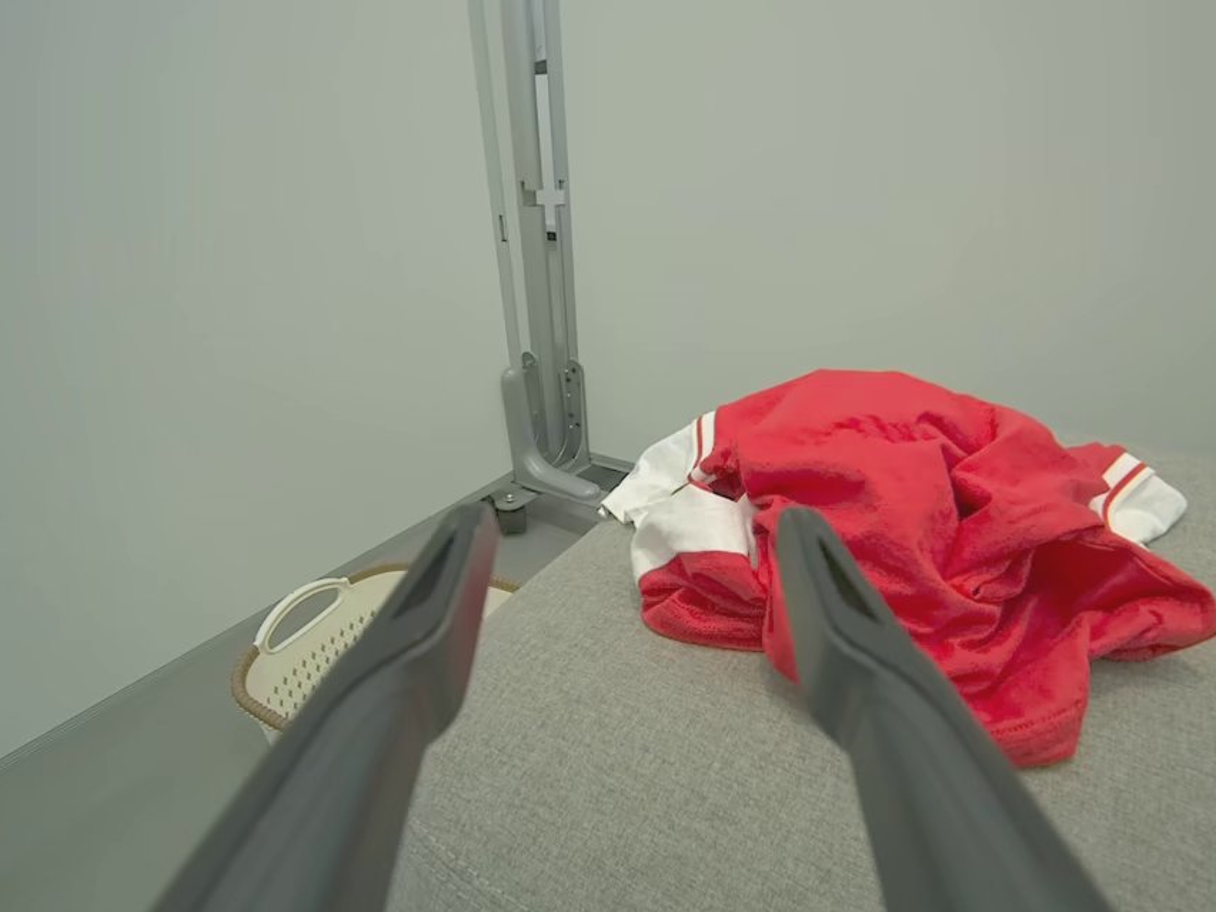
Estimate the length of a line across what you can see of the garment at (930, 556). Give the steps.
True size ≈ 29.4 cm
Edge pixels: (646, 451), (1183, 649)
Apparent size = sqrt((1183 - 646)^2 + (649 - 451)^2) = 572 px
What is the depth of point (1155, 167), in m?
0.648
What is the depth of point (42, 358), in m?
0.613
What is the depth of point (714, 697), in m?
0.299
